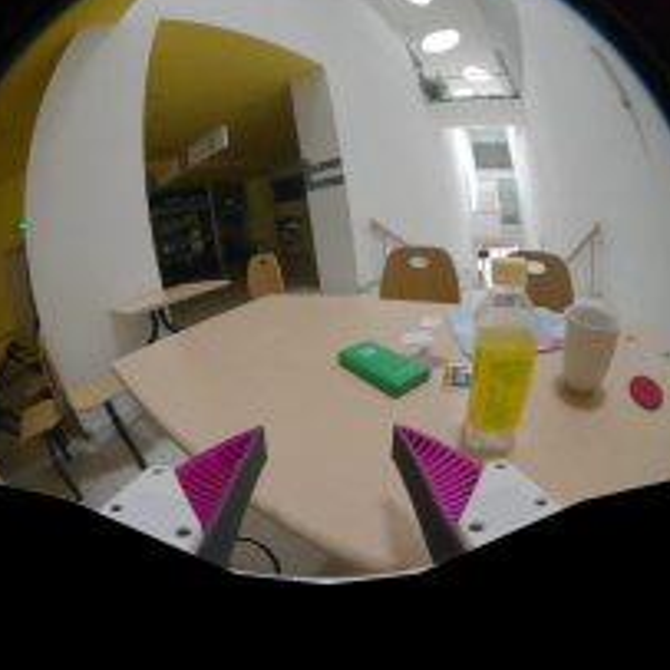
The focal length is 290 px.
(1) Who's closer to the camera, the bench seen at (288, 384) or the bottle seen at (503, 364)? Use a full sentence.
Solution: Measured from the camera, the closer of the bench seen at (288, 384) and the bottle seen at (503, 364) is the bottle.
(2) Who's closer to the camera, the green sponge seen at (384, 368) or the point at (427, 173)? Use a full sentence.
Solution: Measured from the camera, the closer of the green sponge seen at (384, 368) and the point at (427, 173) is the green sponge seen at (384, 368).
(3) Who's closer to the camera, the point at (212, 160) or the point at (308, 513)? Use a full sentence.
Solution: Measured from the camera, the closer of the point at (212, 160) and the point at (308, 513) is the point at (308, 513).
(4) Who's closer to the camera, the point at (176, 143) or the point at (447, 381)? Use a full sentence.
Solution: Measured from the camera, the closer of the point at (176, 143) and the point at (447, 381) is the point at (447, 381).
